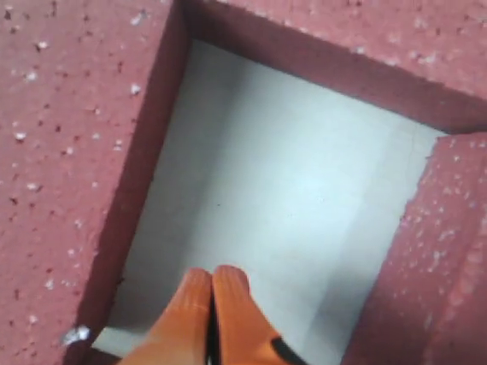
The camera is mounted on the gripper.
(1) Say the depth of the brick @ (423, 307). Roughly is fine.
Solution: about 13 centimeters
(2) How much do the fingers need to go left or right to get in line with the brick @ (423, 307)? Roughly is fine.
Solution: right 6 centimeters
